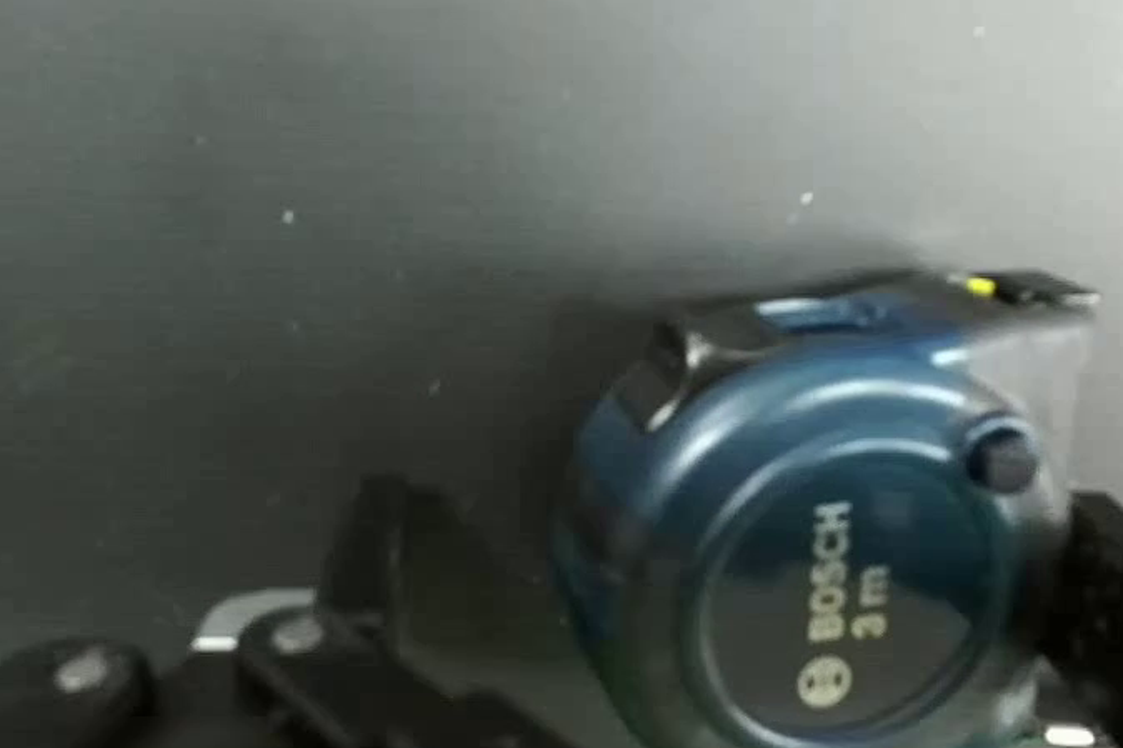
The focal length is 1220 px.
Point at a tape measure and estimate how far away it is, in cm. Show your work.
Location: (815, 500)
Endpoints: (559, 513), (1063, 534)
Apparent span = √((1063 − 559)² + (534 − 513)²) = 504 px
Real span ≈ 6.0 cm
Distance = focal length × real span ÷ apparent span = 1220 × 6.0 ÷ 504 = 14.5 cm
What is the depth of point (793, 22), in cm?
15.2
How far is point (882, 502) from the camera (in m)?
0.14
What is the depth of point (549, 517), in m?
0.17
